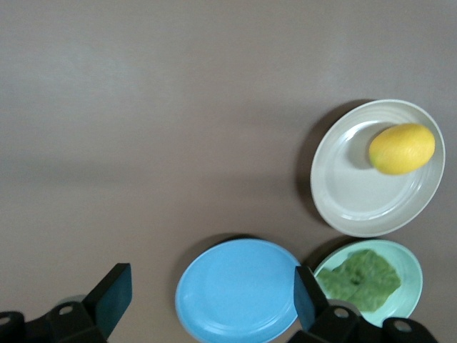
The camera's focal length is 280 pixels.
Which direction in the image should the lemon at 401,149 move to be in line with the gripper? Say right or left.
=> Left.
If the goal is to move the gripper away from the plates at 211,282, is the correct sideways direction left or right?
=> Right.
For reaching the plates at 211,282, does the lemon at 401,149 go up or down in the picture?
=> Down.
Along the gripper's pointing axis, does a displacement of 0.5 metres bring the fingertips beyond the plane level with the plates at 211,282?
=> Yep.
